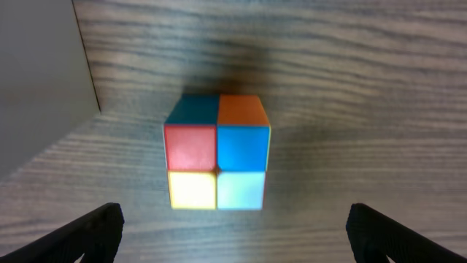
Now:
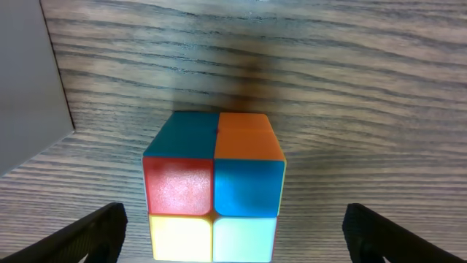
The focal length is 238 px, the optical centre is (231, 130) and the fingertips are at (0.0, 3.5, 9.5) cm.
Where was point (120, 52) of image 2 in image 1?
[138, 47]
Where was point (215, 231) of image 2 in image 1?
[218, 183]
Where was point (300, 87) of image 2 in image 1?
[286, 73]
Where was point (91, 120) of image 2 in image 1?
[114, 104]
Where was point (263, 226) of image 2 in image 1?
[255, 178]
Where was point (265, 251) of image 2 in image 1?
[256, 199]
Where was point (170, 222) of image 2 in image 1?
[184, 176]
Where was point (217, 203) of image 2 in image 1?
[220, 161]
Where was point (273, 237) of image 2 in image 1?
[263, 189]
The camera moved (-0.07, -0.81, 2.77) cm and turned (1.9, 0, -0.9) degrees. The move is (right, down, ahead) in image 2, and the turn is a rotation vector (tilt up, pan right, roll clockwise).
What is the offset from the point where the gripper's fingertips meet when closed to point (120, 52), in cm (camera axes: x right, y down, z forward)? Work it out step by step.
Same point in image 1: (138, 47)
Lens distortion: small
With the camera's turn undone = (138, 47) rotated by (-1.9, 0, 0.9) degrees = (140, 54)
Shift in x = 140 - 120 = 20 px
Pixels from centre = 140 - 231 = -91 px
Depth = (focal length × move right - pixels from centre × move ahead) / shift = (238 × (-0.07) - (-91) × 2.77) / 20 = (-16.66 - (-252.07)) / 20 = 235.41 / 20 = 11.8 cm
Right of the camera = (x - centre x) × depth / focal length = (120 - 231) × 11.8 / 238 = -5.5 cm
Down from the camera = (y - centre y) × depth / focal length = (52 - 130) × 11.8 / 238 = -3.9 cm
Offset = (right, down, depth) - fingertips = (-5.5, -3.9, 11.8) - (0.0, 3.5, 9.5) = (-5.5, -7.4, 2.3) cm
Between the fingers? no
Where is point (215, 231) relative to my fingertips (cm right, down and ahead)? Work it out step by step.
Same point in image 1: (218, 183)
Lens distortion: small
With the camera's turn undone = (218, 183) rotated by (-1.9, 0, 0.9) degrees = (217, 191)
Shift in y = 191 - 231 = -40 px
Pixels from centre = 191 - 130 = 61 px
Depth = (focal length × move down - pixels from centre × move ahead) / shift = (238 × (-0.81) - 61 × 2.77) / (-40) = (-192.78 - 168.97) / (-40) = -361.75 / (-40) = 9.0 cm
Right of the camera = (x - centre x) × depth / focal length = (215 - 231) × 9.0 / 238 = -0.6 cm
Down from the camera = (y - centre y) × depth / focal length = (231 - 130) × 9.0 / 238 = 3.8 cm
Offset = (right, down, depth) - fingertips = (-0.6, 3.8, 9.0) - (0.0, 3.5, 9.5) = (-0.6, 0.3, -0.5) cm
Between the fingers? yes
